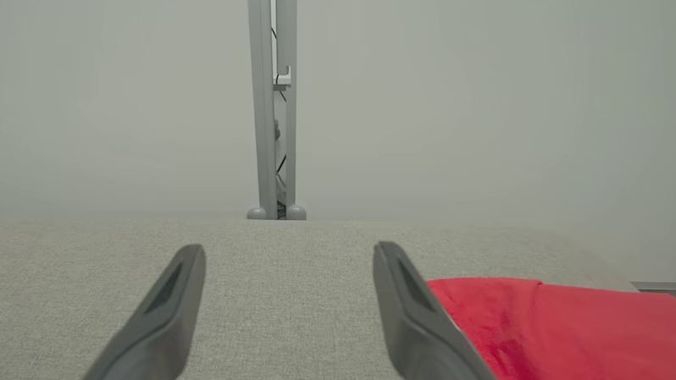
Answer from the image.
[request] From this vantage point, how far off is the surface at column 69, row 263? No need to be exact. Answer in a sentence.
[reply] It's about 382 millimeters away.
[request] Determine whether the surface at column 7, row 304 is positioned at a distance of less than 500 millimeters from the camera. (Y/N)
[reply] Y
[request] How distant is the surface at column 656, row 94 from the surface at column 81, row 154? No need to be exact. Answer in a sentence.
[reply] They're about 1009 millimeters apart.
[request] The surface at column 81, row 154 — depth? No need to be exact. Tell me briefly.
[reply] 724 millimeters.
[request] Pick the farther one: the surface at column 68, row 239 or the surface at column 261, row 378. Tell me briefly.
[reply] Looks like the surface at column 68, row 239.
